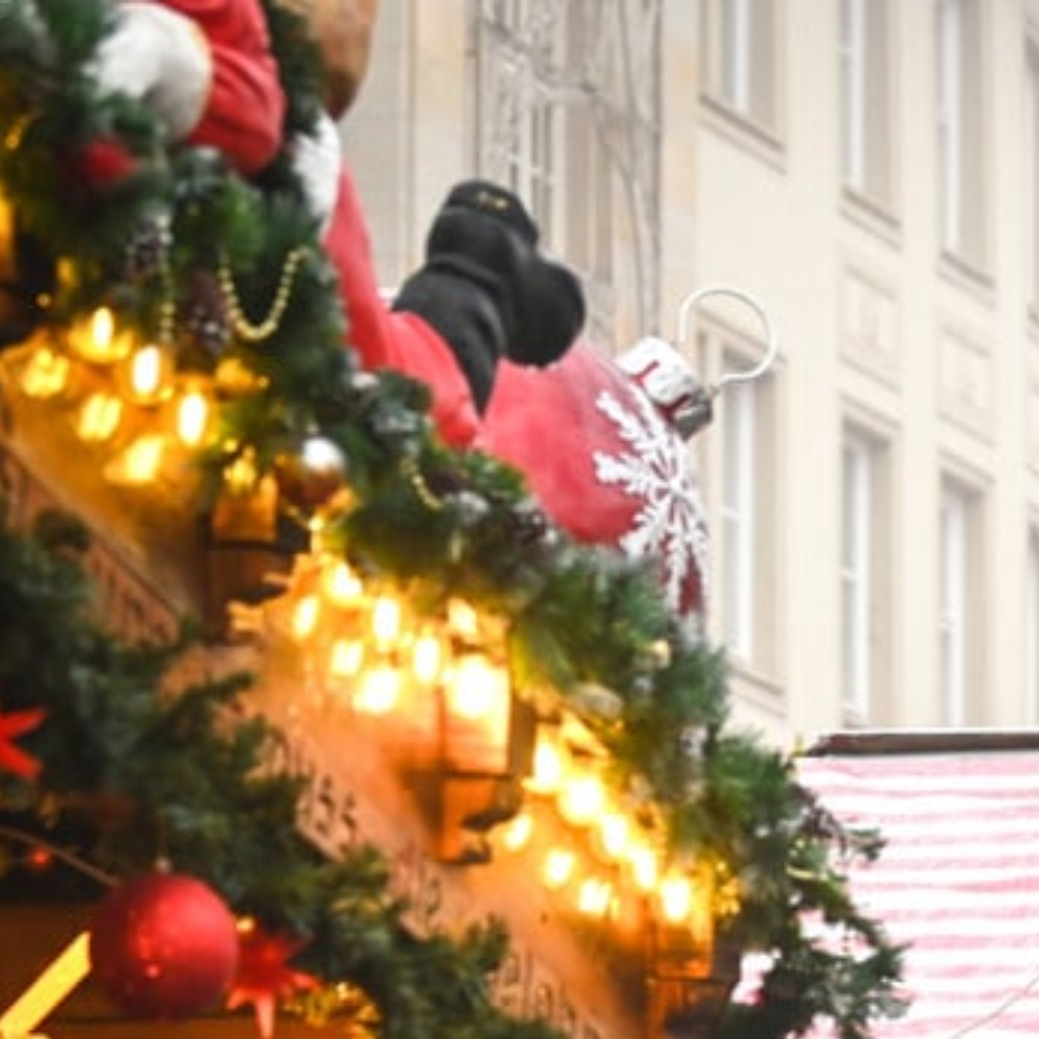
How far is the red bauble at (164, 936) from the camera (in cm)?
717.8
